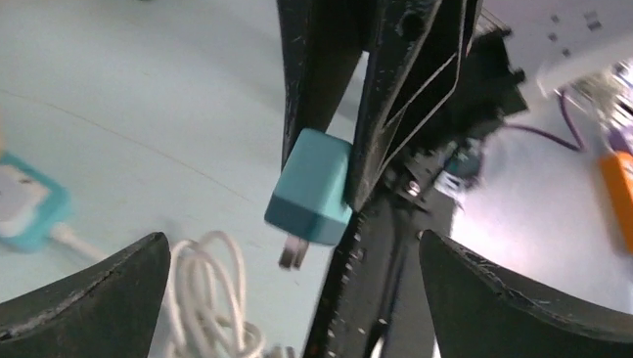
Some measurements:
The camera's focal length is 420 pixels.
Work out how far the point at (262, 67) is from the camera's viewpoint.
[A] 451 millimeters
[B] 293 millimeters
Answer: [A]
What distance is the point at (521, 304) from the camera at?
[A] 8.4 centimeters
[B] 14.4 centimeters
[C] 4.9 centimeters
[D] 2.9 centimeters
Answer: [A]
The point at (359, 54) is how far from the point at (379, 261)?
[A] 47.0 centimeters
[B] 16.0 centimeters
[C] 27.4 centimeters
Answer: [C]
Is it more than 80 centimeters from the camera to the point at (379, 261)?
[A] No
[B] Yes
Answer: [A]
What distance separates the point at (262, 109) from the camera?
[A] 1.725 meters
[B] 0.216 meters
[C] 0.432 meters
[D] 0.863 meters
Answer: [C]
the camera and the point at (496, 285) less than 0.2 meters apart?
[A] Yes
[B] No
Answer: [A]
